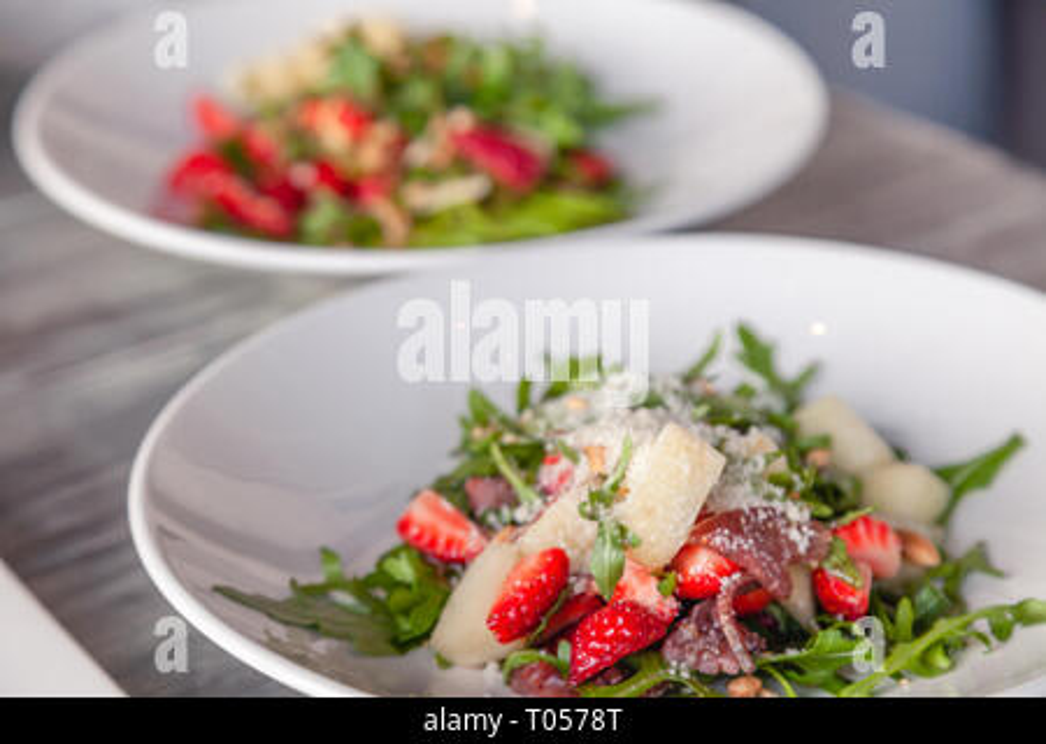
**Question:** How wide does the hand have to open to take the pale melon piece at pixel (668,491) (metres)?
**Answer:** 0.022 metres

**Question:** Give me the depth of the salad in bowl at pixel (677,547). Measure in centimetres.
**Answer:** 57.3 centimetres

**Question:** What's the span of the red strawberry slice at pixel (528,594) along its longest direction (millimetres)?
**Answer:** 30 millimetres

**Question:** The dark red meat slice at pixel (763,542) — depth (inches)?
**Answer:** 22.5 inches

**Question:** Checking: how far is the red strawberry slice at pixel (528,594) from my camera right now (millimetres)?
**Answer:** 573 millimetres

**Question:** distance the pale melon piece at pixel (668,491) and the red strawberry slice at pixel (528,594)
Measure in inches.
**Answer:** 1.9 inches

